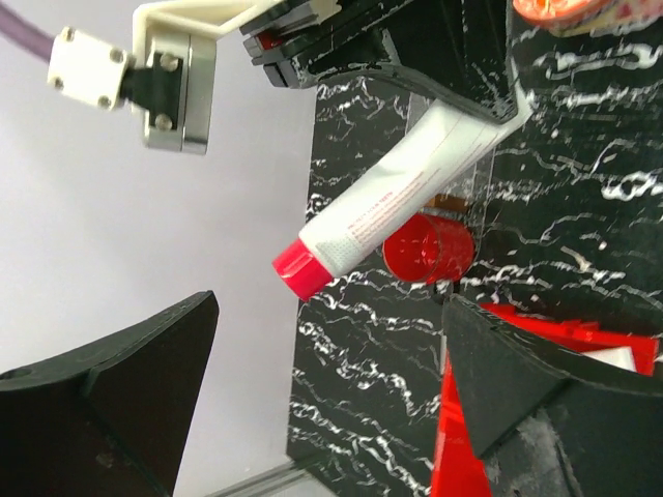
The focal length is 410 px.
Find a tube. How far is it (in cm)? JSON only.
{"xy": [448, 140], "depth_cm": 19.1}
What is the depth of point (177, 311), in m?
0.120
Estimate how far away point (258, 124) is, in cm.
70.1
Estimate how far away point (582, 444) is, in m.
0.067
